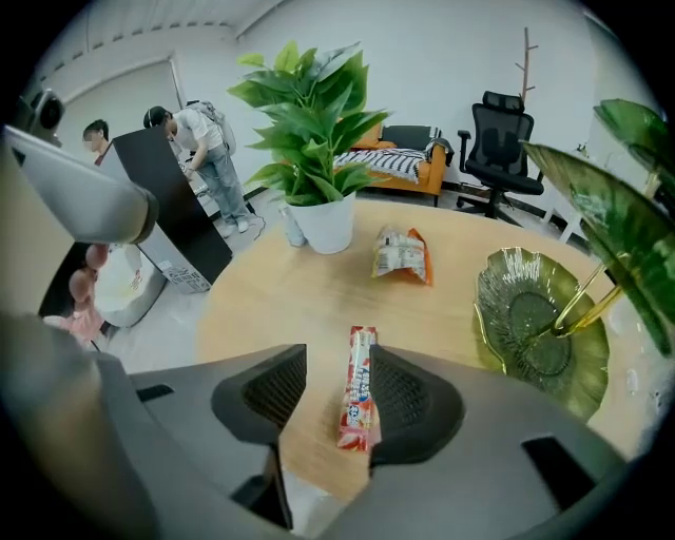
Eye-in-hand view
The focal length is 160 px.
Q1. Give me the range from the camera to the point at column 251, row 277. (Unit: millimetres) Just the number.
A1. 270

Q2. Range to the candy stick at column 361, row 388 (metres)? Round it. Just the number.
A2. 0.12

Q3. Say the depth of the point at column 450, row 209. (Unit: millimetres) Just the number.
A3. 1169

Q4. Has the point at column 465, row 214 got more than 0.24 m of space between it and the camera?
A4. Yes.

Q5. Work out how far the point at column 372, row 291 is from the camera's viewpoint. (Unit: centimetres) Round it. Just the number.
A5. 21

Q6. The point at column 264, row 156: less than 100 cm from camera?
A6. No.

